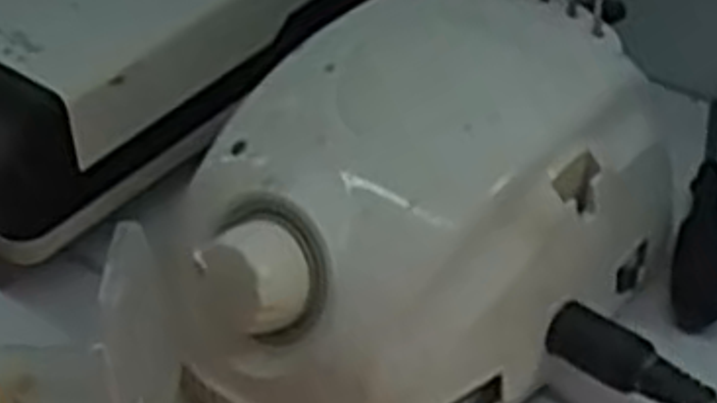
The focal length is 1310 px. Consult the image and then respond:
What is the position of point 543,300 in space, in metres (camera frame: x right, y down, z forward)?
(0.049, 0.026, 0.346)

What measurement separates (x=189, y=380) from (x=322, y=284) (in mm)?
50

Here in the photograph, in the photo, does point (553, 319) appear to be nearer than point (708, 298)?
Yes

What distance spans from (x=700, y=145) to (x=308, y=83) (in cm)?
15.8

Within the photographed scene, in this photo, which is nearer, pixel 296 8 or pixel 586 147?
pixel 586 147

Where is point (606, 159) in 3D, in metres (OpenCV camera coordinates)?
(0.066, -0.011, 0.352)

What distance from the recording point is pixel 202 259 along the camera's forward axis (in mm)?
326

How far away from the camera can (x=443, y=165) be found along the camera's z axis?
33.4 cm

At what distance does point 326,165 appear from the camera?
0.336 metres

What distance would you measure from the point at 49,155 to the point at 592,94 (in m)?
0.154

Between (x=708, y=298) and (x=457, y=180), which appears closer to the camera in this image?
(x=457, y=180)

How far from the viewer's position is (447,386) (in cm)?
33.5

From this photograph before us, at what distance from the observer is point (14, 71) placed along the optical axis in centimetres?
37.3

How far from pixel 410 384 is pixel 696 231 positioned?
12.9 cm

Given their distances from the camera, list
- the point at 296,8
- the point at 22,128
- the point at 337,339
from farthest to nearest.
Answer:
1. the point at 296,8
2. the point at 22,128
3. the point at 337,339

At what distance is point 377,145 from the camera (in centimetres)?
33.9

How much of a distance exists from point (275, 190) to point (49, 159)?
0.082m

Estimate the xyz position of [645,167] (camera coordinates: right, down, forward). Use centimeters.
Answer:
(8.1, -1.0, 37.1)

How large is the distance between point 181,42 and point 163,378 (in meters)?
0.104

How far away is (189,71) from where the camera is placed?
0.400 m

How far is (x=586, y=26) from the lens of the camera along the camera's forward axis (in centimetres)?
37.2

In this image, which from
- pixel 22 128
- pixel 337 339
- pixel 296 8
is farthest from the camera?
pixel 296 8

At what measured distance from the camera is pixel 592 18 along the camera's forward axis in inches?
14.75
